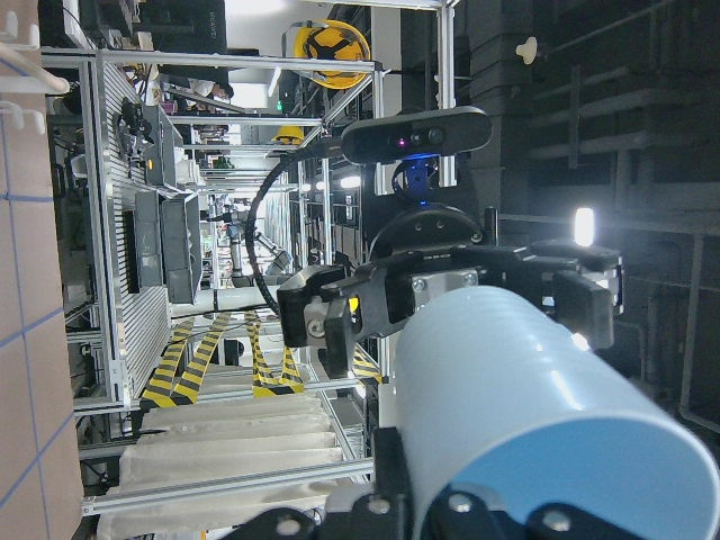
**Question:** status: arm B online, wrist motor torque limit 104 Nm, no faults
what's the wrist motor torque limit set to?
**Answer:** The wrist motor torque limit is 104 Nm.

**Question:** What's the range from the camera to the surface at (x=167, y=56)? Report lengths in centimetres. Tell me briefly.
**Answer:** Close to 171.2 cm.

**Question:** is the camera less than 30 cm away from the surface at (x=402, y=285)
True or false?
**Answer:** True

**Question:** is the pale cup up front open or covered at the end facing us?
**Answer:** Open, no lid

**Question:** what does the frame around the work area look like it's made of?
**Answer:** It looks like silver metal, probably aluminium profile.

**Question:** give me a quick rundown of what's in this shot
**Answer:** A sideways view of a cluttered robotics lab, with a pale blue-white cup up close, a black robot gripper with a camera behind it, and metal frames, grey bins, yellow hard hats and black-and-yellow striped strips in the background.

**Question:** How far away does the cup at (x=540, y=417) sit from the point where this was shot? Report lengths in centimetres. Tell me briefly.
**Answer:** It's about 10.8 cm away.

**Question:** How much is the distance from the surface at (x=161, y=245) to the surface at (x=167, y=56)? Report lengths in centimetres. Tell me briefly.
**Answer:** Roughly 68.2 cm in a straight line.

